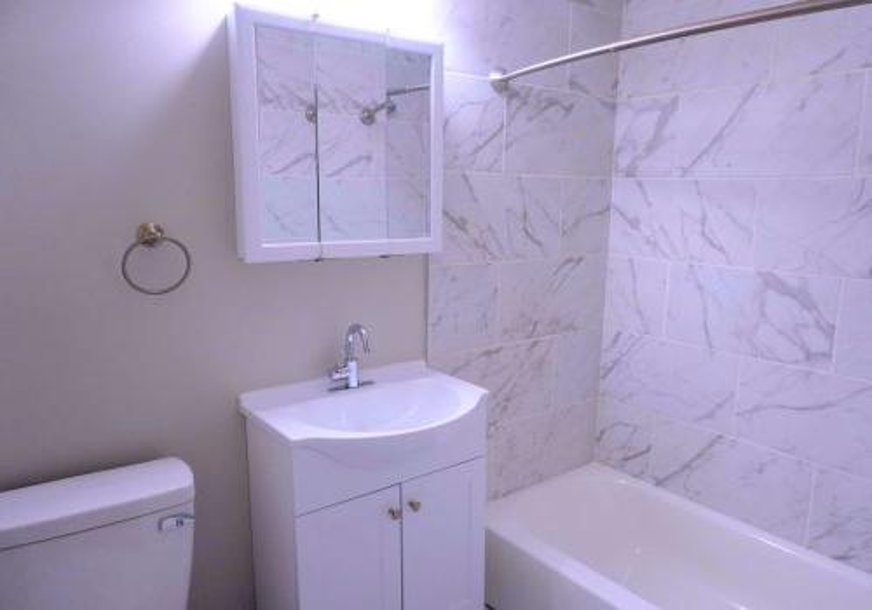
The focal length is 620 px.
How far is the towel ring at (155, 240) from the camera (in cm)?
141.5
